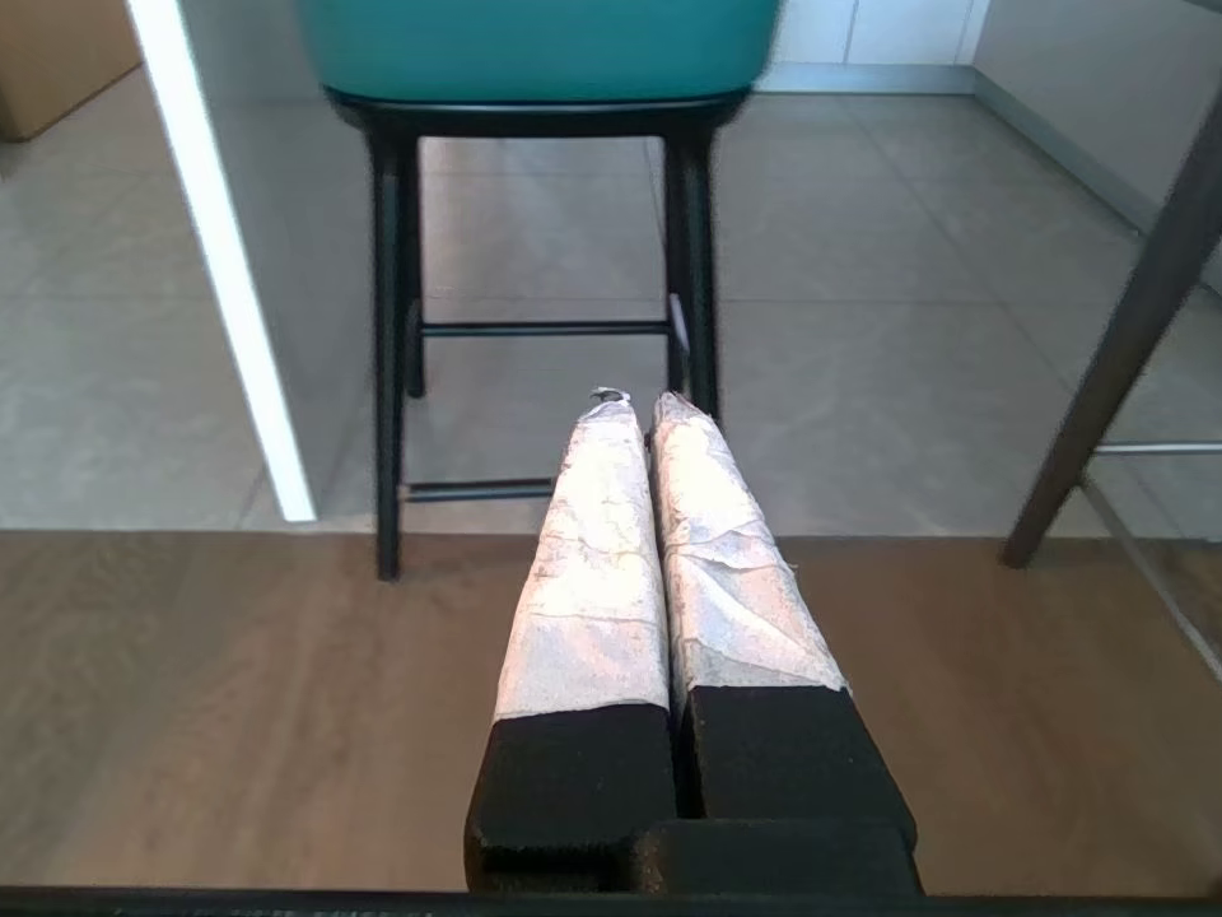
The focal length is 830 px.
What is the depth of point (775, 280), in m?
1.589
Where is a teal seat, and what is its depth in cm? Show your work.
Pixel: (395, 49)
Edges: (308, 51), (768, 51)
Apparent size = 768 - 308 = 460 px
Actual size ≈ 36.0 cm
Distance = focal length * actual size / apparent size = 830 * 36.0 / 460 = 65.0 cm
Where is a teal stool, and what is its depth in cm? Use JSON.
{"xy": [441, 68], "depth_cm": 61.9}
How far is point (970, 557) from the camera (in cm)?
103.9
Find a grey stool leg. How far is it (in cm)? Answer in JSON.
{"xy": [1221, 170], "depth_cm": 69.8}
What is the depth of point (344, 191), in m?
1.186
